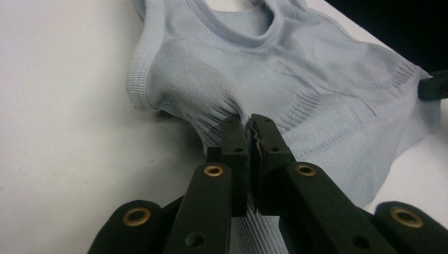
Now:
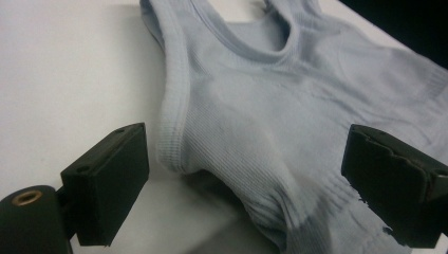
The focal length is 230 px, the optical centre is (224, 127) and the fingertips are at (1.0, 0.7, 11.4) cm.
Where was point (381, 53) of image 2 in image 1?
[358, 46]
